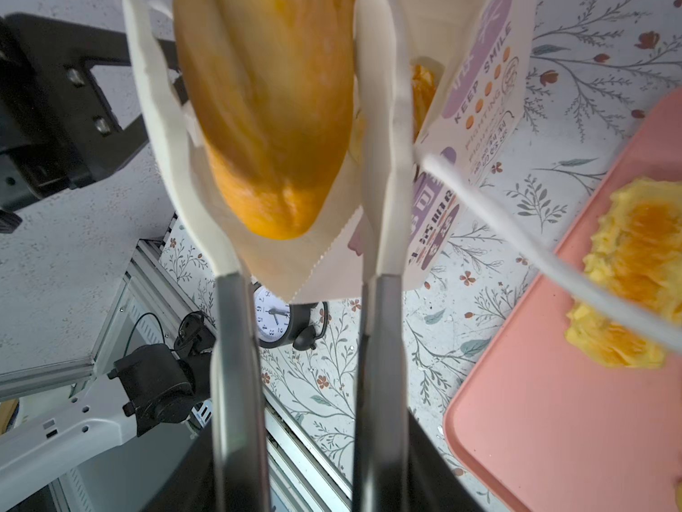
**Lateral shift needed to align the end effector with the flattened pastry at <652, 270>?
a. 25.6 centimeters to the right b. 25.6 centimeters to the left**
a

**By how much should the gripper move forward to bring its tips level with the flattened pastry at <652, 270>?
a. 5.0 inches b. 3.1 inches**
a

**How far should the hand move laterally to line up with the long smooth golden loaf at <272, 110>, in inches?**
0.5 inches to the left

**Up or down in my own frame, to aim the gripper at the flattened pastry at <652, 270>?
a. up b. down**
b

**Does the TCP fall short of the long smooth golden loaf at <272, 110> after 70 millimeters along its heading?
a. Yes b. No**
b

